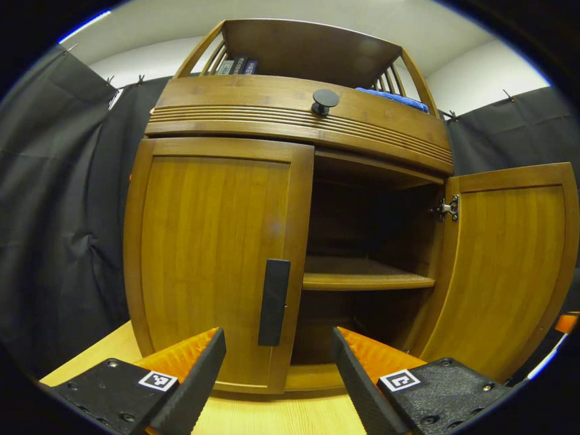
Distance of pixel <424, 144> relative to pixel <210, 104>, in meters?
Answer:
0.368 meters
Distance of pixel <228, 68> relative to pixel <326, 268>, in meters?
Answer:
0.680 meters
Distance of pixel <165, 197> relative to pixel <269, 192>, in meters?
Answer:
0.150 meters
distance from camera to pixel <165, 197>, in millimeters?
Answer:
266 millimeters
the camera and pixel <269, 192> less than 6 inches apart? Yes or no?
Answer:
no
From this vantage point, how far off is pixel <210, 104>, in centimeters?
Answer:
28.1 centimeters
